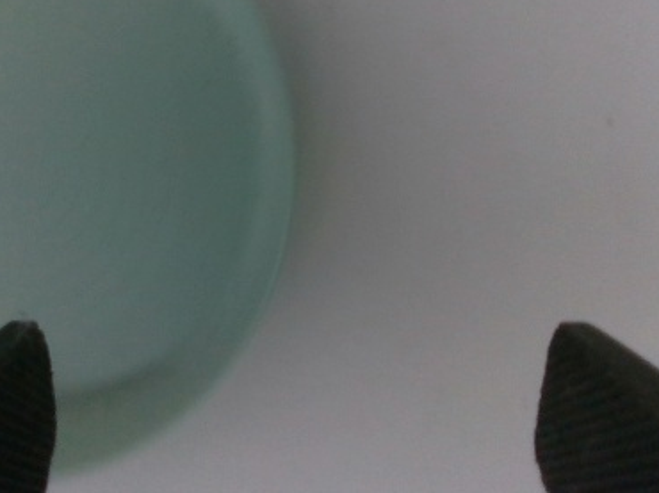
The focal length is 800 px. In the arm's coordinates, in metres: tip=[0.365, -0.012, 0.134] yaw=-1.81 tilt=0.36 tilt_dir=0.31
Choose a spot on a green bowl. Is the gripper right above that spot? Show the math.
Green bowl: pixel (4, 148)
Going straight down, the gripper lands at: (355, 251)
Offset right in the image ≈ -0.116 m
Offset up in the image ≈ 0.030 m
Image right, in the arm's axes = (cos(yaw), sin(yaw)) = (cos(-1.81), sin(-1.81)) = (-0.237, -0.972)
Image up, in the arm's axes = (-sin(yaw), cos(yaw)) = (0.972, -0.237)
Move = offset right · image right + offset up · image up = -0.116 · (-0.237, -0.972) + 0.030 · (0.972, -0.237) = (0.057, 0.106) m
Target = tip + move = (0.365, -0.012) + (0.057, 0.106) = (0.422, 0.094) m
Distance to move = √(0.057² + 0.106²) = 0.120 m
Lined up (within 0.02 m)? 0.120 ≥ 0.02, so no
